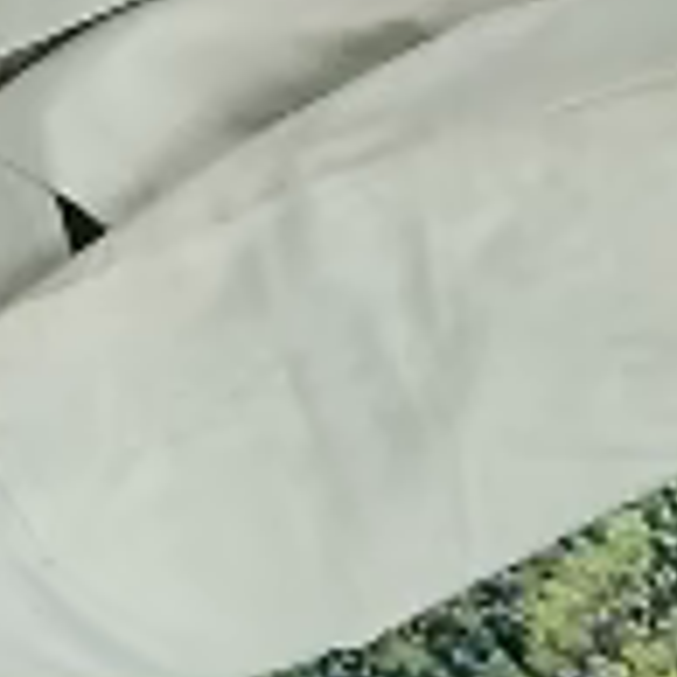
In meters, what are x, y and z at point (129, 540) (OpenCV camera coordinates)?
(-0.052, 0.050, 0.394)

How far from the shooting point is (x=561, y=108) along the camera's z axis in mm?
363

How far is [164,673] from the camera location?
40.8 centimetres

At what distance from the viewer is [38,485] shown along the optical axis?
0.390 metres

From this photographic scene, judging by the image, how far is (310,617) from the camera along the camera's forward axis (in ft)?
1.313

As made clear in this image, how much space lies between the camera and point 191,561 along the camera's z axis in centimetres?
39.6

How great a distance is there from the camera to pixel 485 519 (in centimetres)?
39.0

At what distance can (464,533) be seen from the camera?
0.391 metres

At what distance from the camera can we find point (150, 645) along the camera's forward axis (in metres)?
0.405

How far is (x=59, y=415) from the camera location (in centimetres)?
38.7
